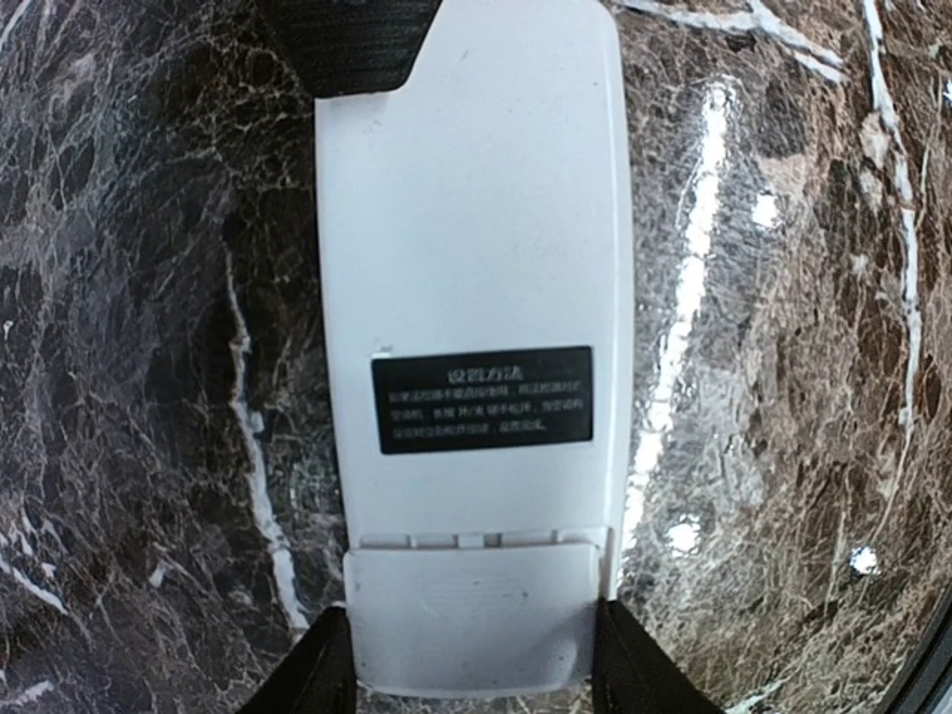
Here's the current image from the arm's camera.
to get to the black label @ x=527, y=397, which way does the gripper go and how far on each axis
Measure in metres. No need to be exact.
Right by 0.01 m, then up by 0.05 m, then forward by 0.01 m

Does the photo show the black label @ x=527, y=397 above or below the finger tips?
Above

